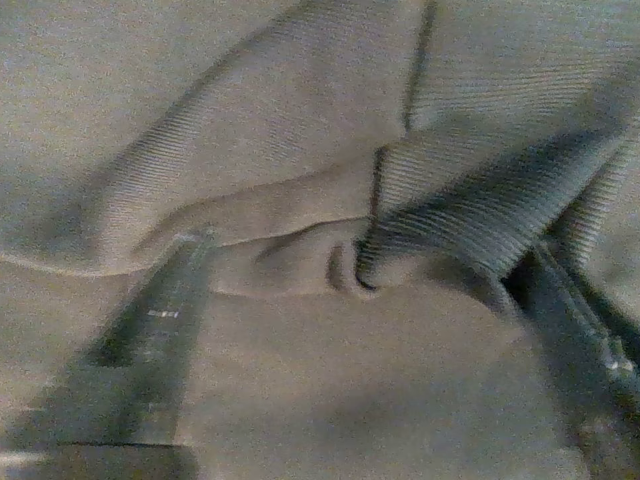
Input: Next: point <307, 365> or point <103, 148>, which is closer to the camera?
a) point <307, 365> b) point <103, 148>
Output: b)
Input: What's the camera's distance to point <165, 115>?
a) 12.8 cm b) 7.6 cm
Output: a)
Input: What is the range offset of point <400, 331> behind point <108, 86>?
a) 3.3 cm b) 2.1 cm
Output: b)
